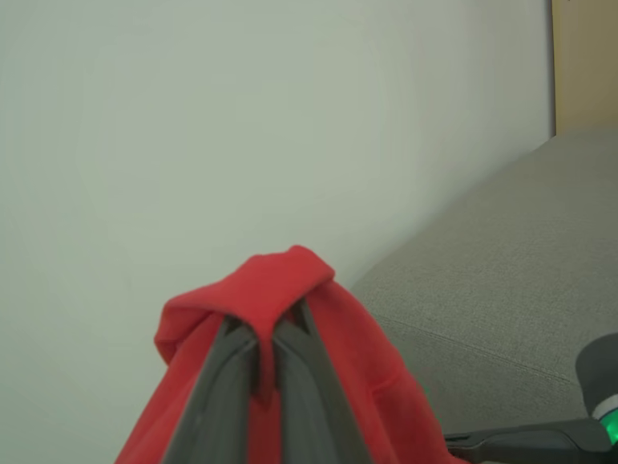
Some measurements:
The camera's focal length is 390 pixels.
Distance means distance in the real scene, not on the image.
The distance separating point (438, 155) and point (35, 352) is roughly 952 mm.
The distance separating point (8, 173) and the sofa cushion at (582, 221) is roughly 838 mm.
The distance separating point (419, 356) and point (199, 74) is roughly 527 mm.
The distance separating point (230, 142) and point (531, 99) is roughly 1111 mm.
